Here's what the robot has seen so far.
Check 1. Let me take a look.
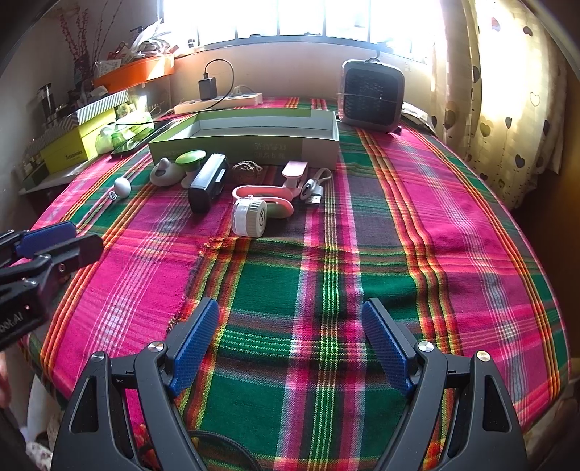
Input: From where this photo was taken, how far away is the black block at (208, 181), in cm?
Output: 17.3
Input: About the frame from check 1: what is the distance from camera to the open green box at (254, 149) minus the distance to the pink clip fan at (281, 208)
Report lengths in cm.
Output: 5.8
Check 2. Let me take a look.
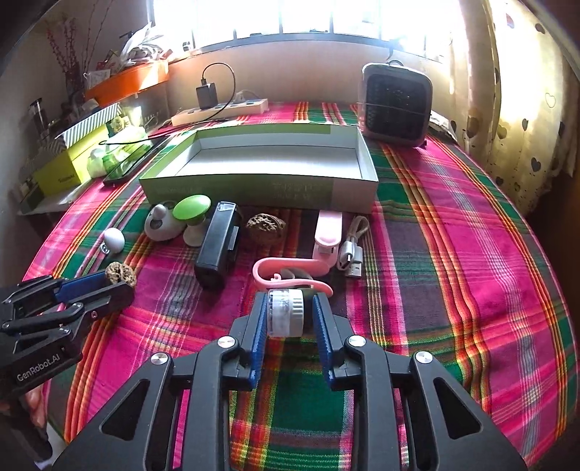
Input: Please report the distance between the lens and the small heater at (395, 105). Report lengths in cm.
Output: 25.6
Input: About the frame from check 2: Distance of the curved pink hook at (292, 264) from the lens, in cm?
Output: 14.0
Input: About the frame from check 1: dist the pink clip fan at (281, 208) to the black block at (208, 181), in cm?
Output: 6.6
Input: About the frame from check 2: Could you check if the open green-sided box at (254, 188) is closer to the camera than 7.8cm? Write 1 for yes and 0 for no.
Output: 0
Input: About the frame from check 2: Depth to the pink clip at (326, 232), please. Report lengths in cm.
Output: 14.8
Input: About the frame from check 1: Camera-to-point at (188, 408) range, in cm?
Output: 7.9
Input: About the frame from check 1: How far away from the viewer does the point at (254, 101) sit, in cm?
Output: 48.1
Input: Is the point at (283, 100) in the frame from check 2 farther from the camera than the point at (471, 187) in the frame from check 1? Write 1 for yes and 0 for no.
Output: 1
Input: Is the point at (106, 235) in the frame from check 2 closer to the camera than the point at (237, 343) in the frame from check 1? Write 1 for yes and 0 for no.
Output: 0
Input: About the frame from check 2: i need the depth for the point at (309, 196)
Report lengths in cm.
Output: 18.8
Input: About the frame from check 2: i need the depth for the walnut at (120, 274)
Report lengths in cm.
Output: 13.0
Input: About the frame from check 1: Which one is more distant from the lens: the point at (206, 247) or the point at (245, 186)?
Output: point at (245, 186)
